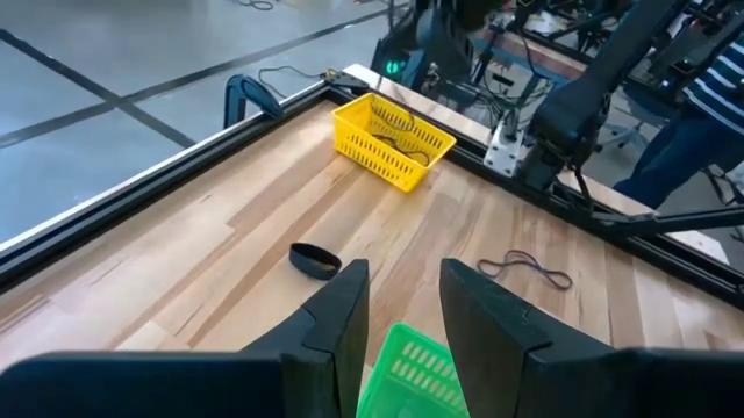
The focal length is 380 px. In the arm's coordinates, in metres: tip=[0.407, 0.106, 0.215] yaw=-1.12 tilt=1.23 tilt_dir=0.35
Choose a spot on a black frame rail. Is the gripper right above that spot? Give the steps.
Black frame rail: pixel (29, 256)
Going straight down, the gripper lands: below the image
Error right in the image ~ -0.236 m
Error up in the image ~ 0.130 m
Image right, in the arm's axes = (cos(yaw), sin(yaw)) = (cos(-1.12), sin(-1.12)) = (0.436, -0.900)
Image up, in the arm's axes = (-sin(yaw), cos(yaw)) = (0.900, 0.436)
Move = error right * image right + error up * image up = -0.236 * (0.436, -0.900) + 0.130 * (0.900, 0.436) = (0.014, 0.269) m
New position = tip + move = (0.407, 0.106) + (0.014, 0.269) = (0.421, 0.375) m
Length of the move = sqrt(0.014**2 + 0.269**2) = 0.269 m
Lined up (within 0.02 m)? 0.269 >= 0.02, so no
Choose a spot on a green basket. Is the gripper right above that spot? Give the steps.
Green basket: pixel (412, 389)
Going straight down, the gripper lands: below the image
Error right in the image ~ 0.081 m
Error up in the image ~ 0.073 m
Image right, in the arm's axes = (cos(yaw), sin(yaw)) = (cos(-1.12), sin(-1.12)) = (0.436, -0.900)
Image up, in the arm's axes = (-sin(yaw), cos(yaw)) = (0.900, 0.436)
Move = error right * image right + error up * image up = 0.081 * (0.436, -0.900) + 0.073 * (0.900, 0.436) = (0.101, -0.041) m
New position = tip + move = (0.407, 0.106) + (0.101, -0.041) = (0.508, 0.065) m
Length of the move = sqrt(0.101**2 + (-0.041)**2) = 0.109 m
Lined up (within 0.02 m)? 0.109 >= 0.02, so no
